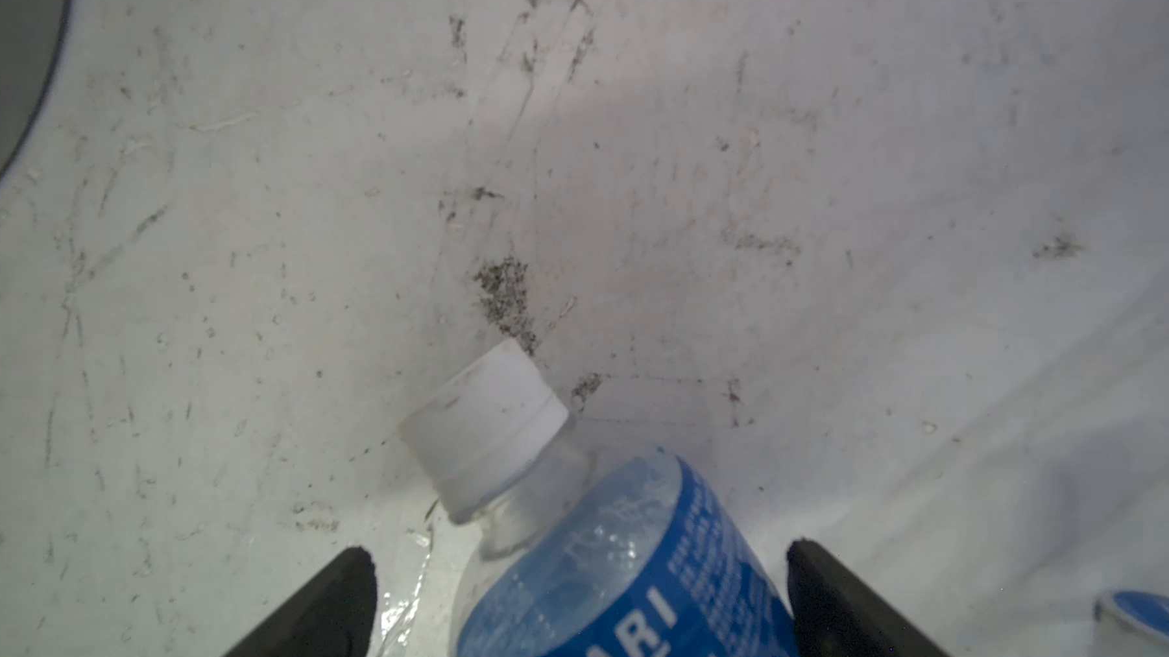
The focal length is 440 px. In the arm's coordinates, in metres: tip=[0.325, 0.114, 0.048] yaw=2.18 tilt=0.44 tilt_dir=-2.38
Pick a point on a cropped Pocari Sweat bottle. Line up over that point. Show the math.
Cropped Pocari Sweat bottle: pixel (619, 611)
Going straight down, the gripper lands at: (570, 565)
Gap right in the picture ~ 0.010 m
Gap up in the picture ~ 0.009 m (measured parallel to the ground, though from here the point appears below the landing spot)
Picture right, in the arm's axes = (cos(yaw), sin(yaw)) = (cos(2.18), sin(2.18)) = (-0.572, 0.820)
Picture up, in the arm's axes = (-sin(yaw), cos(yaw)) = (-0.820, -0.572)
Move = gap right * picture right + gap up * picture up = 0.010 * (-0.572, 0.820) + 0.009 * (-0.820, -0.572) = (-0.013, 0.003) m
Goal = tip + move = (0.325, 0.114) + (-0.013, 0.003) = (0.312, 0.117) m
Length of the move = sqrt((-0.013)**2 + 0.003**2) = 0.013 m
Lined up before moving (within 0.02 m)? 0.013 < 0.02, so yes
